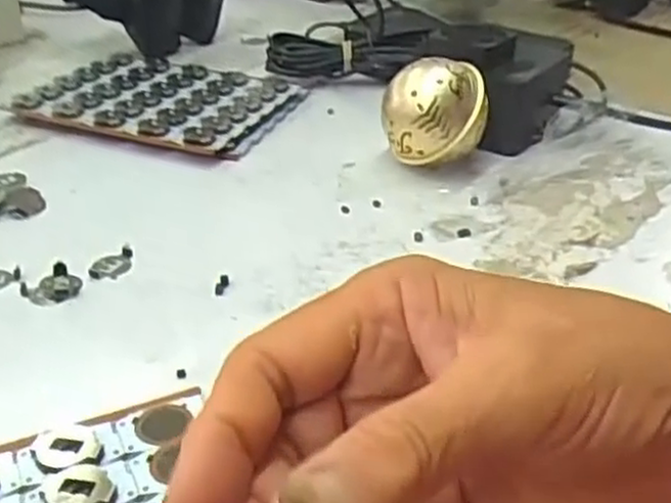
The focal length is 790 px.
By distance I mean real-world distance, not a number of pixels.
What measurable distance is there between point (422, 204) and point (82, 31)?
0.34 meters

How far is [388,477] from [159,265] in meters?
0.20

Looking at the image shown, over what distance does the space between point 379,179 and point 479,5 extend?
0.26 m

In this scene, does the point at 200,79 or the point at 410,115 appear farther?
the point at 200,79

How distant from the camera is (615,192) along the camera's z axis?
40.8cm

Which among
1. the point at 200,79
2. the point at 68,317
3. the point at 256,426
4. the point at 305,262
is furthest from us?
the point at 200,79

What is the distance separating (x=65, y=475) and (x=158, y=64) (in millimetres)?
353

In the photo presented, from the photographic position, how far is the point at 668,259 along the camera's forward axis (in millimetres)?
353

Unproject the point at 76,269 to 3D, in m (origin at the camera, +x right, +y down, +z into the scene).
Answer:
(-0.109, 0.008, 0.335)

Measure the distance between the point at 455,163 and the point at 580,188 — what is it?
66 millimetres

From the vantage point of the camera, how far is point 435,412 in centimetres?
17.3

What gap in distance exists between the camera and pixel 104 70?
518 millimetres

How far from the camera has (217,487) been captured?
17.9 cm

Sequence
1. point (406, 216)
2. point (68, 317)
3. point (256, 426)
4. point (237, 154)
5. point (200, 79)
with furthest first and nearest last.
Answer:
1. point (200, 79)
2. point (237, 154)
3. point (406, 216)
4. point (68, 317)
5. point (256, 426)

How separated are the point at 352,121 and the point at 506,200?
129 mm

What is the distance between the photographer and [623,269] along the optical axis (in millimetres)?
345

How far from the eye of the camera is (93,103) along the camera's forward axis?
18.51 inches

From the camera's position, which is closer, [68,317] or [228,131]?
[68,317]

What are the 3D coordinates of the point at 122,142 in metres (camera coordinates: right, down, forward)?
(-0.118, -0.060, 0.438)

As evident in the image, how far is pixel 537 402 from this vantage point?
17.2cm

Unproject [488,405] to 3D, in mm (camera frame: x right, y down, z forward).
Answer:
(33, 33, 171)

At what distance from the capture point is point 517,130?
17.55 inches

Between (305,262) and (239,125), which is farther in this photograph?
(239,125)
